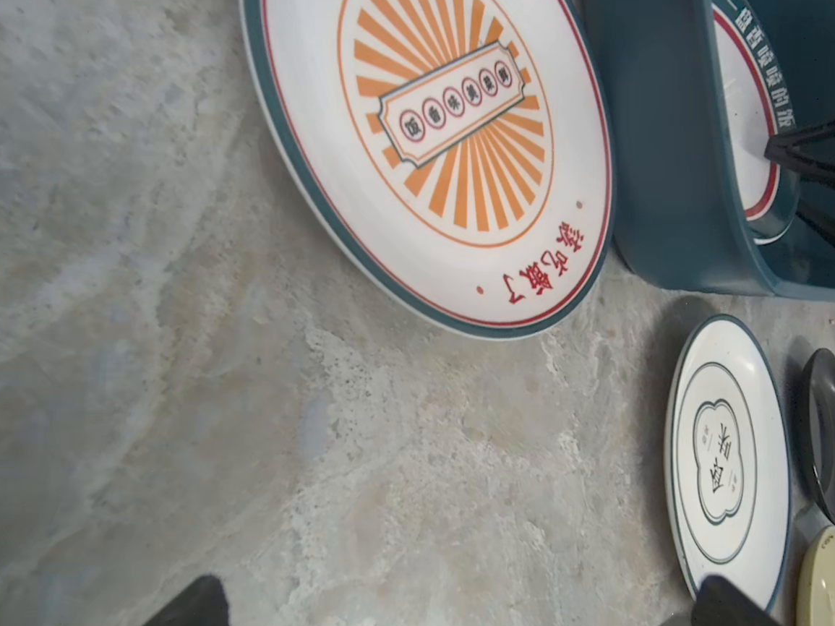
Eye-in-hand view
**Question:** What lateral and vertical jog brings the TCP onto the line toward the white sunburst plate @ column 421, row 65? [centimetres] Answer in JSON. Count right and down as positive.
**Answer:** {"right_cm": -1.8, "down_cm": -8.5}

**Question:** How far ahead along the tool axis is the white sunburst plate @ column 421, row 65 from the TCP? [centimetres] Answer in JSON.
**Answer:** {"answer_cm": 15.2}

